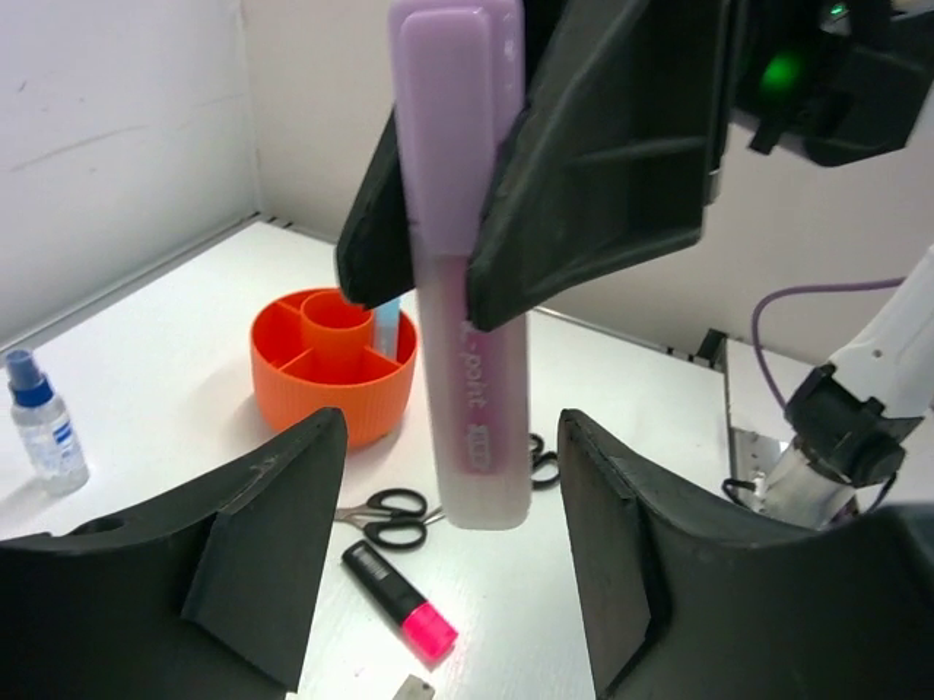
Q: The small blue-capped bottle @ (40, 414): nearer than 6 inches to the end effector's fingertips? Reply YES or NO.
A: NO.
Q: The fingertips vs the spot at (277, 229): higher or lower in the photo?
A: Lower.
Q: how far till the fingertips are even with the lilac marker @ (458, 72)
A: 1.0 centimetres.
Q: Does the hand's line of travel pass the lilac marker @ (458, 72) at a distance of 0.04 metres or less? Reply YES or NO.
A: NO.
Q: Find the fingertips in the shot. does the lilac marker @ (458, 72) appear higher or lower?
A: Higher.
